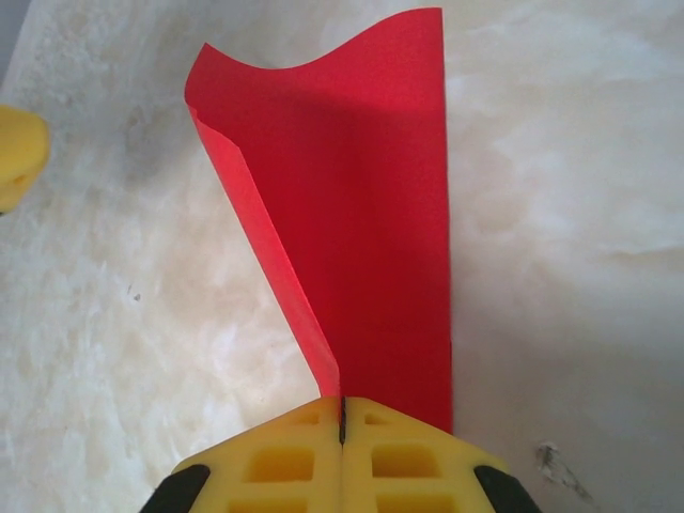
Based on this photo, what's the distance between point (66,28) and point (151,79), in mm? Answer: about 205 mm
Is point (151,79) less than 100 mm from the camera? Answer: no
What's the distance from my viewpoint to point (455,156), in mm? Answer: about 113 mm
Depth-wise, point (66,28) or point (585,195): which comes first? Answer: point (585,195)
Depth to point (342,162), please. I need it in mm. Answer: about 131 mm
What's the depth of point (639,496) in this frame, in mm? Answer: about 76 mm
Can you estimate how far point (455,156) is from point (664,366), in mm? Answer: about 66 mm
